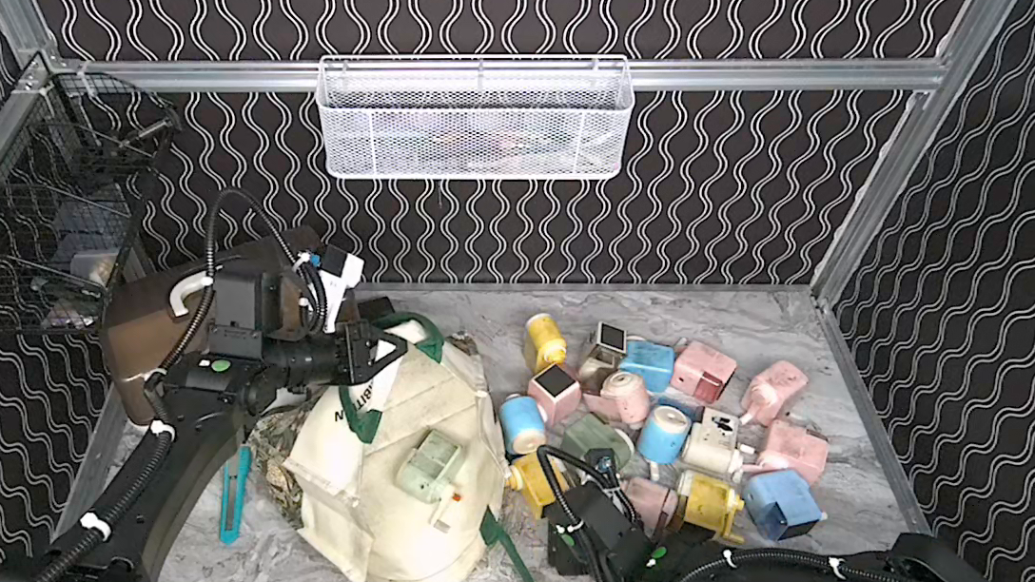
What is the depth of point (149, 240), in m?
1.192
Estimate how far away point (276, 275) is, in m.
0.663
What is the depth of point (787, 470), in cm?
95.8
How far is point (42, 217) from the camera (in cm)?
96.4
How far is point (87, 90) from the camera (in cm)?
94.3
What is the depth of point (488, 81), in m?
0.933
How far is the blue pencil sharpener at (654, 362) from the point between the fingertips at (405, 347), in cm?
43.5
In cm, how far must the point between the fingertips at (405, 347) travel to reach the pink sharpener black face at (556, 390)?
28.4
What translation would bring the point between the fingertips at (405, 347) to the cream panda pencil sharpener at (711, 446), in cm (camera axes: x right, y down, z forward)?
41.1, 13.3, 17.6
